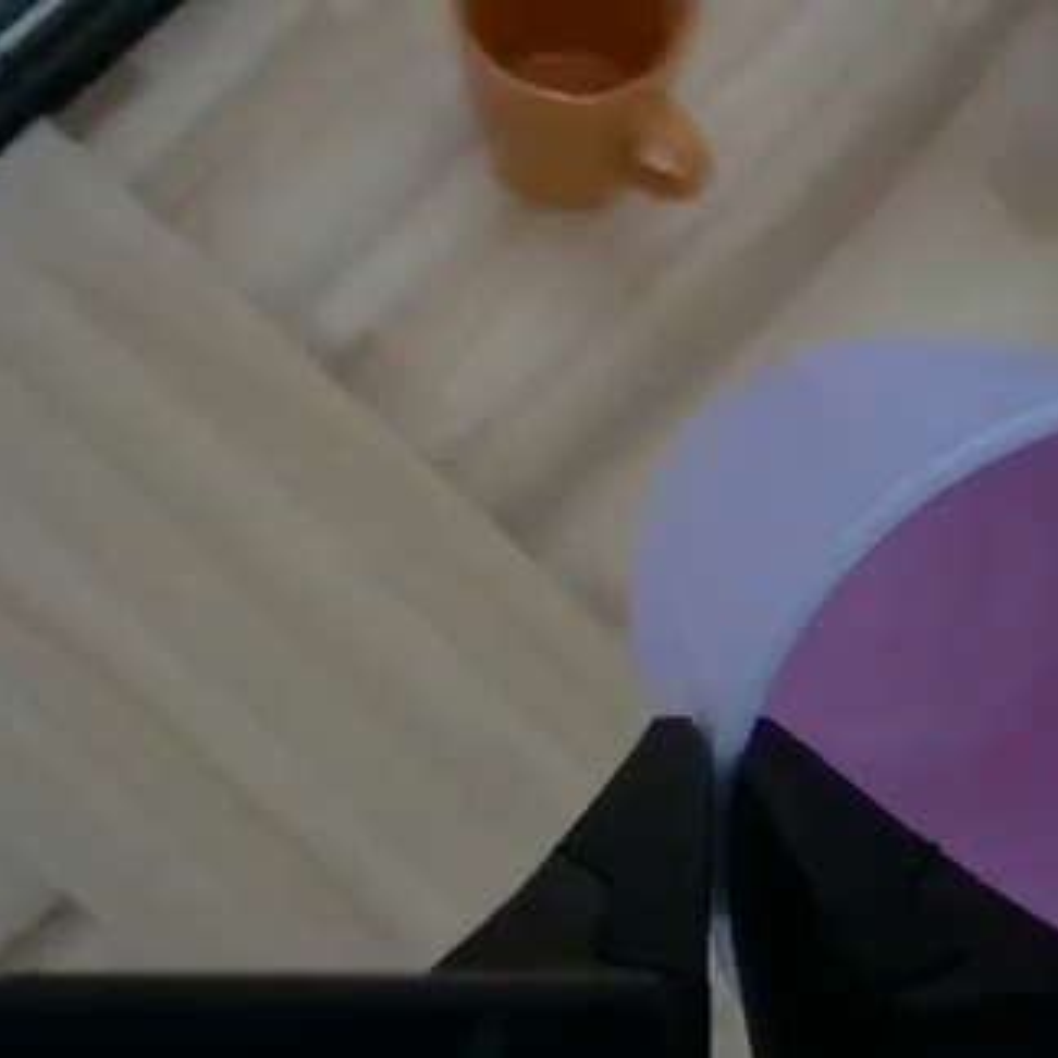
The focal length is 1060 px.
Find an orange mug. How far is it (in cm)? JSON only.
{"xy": [573, 60], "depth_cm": 41.8}
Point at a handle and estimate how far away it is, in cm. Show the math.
Location: (667, 158)
Opposite edges: (638, 127), (701, 190)
Apparent size = sqrt((701 - 638)**2 + (190 - 127)**2) = 89 px
Real size ~ 3.0 cm
Depth = focal length * real size / apparent size = 1060 * 3.0 / 89 = 35.7 cm
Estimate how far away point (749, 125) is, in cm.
44.5
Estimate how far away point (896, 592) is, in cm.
16.9
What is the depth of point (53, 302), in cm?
37.9
